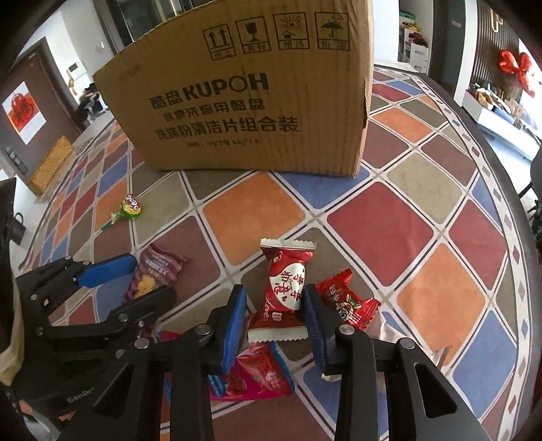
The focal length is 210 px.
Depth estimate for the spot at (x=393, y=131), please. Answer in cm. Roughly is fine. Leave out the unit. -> 19
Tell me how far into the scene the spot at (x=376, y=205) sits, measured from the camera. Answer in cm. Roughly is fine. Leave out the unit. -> 15
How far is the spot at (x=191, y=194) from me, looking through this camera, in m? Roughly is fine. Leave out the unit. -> 0.19
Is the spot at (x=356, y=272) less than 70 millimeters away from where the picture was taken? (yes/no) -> No.
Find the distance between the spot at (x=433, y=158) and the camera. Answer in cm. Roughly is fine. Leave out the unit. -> 17
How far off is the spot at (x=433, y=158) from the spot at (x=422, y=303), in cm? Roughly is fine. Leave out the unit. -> 16
